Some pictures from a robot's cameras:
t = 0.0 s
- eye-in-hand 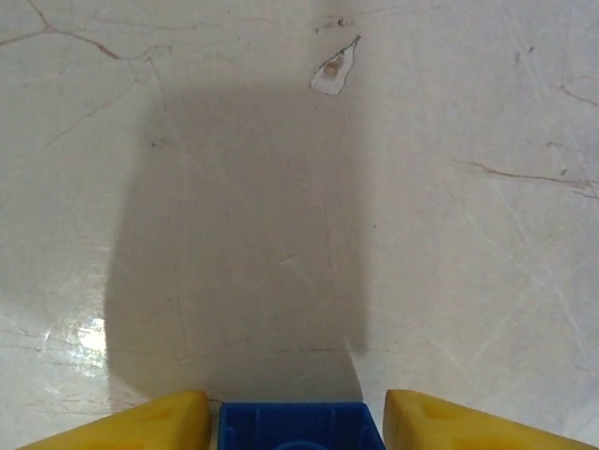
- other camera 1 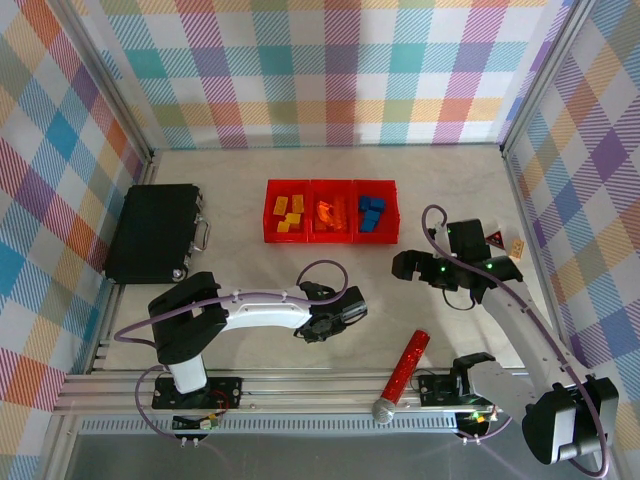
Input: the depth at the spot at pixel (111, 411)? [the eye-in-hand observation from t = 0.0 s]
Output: 9 cm.
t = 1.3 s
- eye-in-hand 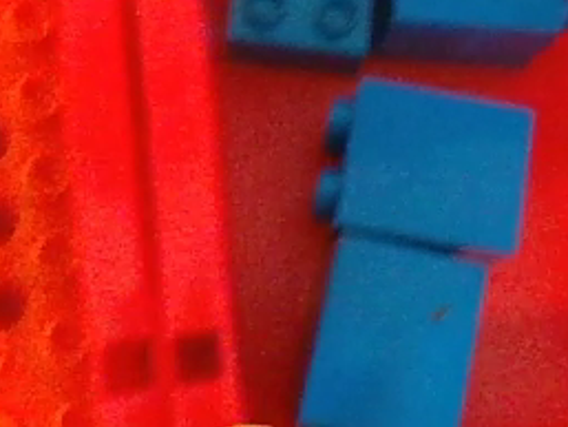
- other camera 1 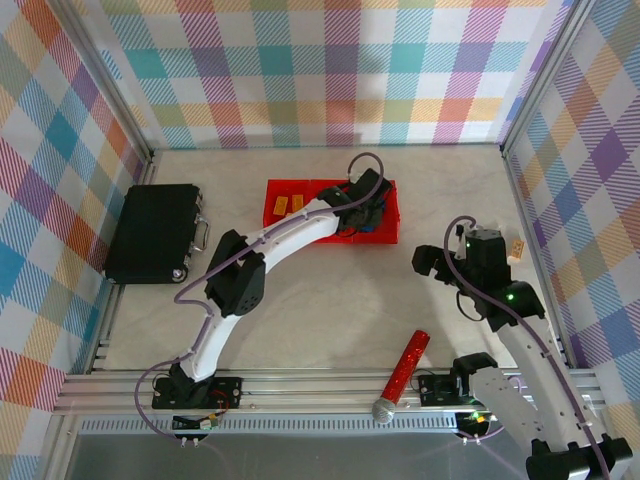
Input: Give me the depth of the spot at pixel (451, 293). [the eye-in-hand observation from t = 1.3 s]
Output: 17 cm.
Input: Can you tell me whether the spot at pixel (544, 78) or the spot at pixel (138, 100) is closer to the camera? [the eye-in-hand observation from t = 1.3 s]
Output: The spot at pixel (138, 100).
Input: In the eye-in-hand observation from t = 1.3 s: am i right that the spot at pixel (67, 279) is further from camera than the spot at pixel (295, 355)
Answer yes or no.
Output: No.
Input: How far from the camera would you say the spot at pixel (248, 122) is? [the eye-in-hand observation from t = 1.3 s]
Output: 21 cm.
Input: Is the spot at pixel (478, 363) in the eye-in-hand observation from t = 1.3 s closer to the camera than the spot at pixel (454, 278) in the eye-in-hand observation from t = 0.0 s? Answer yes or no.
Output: No.
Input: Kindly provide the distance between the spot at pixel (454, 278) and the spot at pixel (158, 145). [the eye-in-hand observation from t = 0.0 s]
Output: 6 cm.
